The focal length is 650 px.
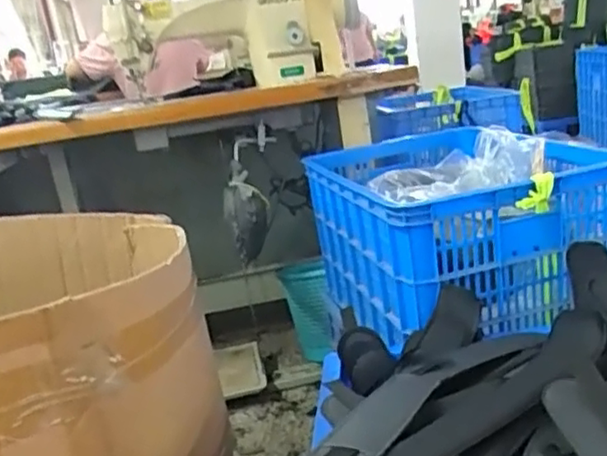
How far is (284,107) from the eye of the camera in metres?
1.472

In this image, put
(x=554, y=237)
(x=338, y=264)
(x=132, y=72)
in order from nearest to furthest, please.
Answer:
(x=554, y=237), (x=338, y=264), (x=132, y=72)

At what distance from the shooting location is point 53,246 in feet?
3.517

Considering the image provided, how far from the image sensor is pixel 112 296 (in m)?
0.647

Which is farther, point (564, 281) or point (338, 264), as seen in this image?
point (338, 264)

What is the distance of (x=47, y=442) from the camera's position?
58.6cm

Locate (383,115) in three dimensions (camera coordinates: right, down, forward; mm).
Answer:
(238, -333, 1939)

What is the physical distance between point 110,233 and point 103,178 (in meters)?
0.843

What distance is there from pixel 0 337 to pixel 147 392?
0.172 meters

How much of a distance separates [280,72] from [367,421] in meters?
1.037

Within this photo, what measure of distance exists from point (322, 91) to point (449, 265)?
0.622 meters

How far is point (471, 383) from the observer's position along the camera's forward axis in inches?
27.32

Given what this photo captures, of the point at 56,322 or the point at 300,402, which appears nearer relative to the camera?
the point at 56,322

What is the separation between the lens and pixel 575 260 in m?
0.905

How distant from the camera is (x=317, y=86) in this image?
145.4cm

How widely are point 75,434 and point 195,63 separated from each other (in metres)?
2.451

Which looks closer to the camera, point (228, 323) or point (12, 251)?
point (12, 251)

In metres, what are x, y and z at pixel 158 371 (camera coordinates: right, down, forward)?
(-0.154, 0.154, 0.706)

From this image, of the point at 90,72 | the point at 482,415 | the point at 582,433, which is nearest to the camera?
the point at 582,433

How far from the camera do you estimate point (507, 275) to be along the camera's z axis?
958 mm

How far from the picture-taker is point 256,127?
1508 millimetres

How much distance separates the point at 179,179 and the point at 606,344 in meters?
1.329

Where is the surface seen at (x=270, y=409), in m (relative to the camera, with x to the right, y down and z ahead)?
(-0.078, 0.442, 1.576)
